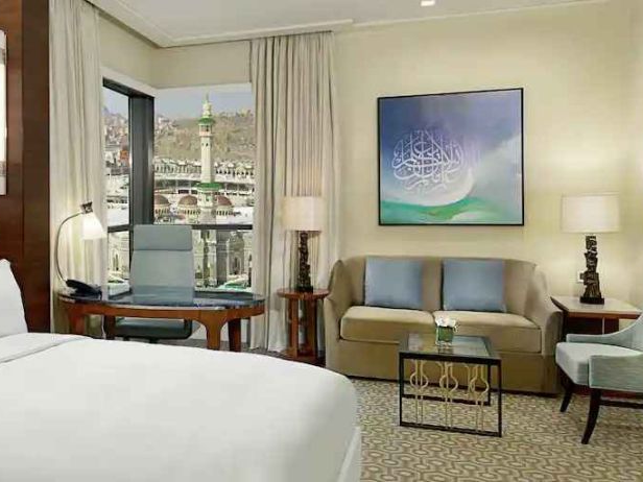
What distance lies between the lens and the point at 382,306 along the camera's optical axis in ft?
14.4

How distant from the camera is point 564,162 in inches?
174

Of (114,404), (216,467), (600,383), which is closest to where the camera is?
(216,467)

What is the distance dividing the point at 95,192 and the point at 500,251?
3.35 meters

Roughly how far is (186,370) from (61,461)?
2.16 ft

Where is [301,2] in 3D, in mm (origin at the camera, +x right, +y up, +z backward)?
(-159, 1864, -4194)

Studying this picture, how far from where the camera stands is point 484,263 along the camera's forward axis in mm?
4329

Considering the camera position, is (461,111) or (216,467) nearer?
(216,467)

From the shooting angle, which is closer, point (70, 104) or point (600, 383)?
point (600, 383)

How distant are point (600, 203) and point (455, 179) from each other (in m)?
1.14

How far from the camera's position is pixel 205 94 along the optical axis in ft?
17.5

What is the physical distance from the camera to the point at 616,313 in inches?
143

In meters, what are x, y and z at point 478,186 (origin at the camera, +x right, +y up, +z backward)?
(1.32, 0.46, -4.52)

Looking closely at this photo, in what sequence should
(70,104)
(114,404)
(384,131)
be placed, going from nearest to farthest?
(114,404) → (70,104) → (384,131)

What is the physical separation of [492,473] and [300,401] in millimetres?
1353

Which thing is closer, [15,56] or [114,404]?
[114,404]

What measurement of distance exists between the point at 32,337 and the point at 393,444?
1.96 metres

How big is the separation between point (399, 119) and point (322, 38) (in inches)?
39.9

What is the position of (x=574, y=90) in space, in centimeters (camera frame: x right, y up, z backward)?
(206, 123, -438)

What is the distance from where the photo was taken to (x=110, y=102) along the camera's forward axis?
4.87m

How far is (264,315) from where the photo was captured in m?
4.98

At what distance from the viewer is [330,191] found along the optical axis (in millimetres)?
4778

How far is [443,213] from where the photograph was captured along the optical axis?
15.1 feet
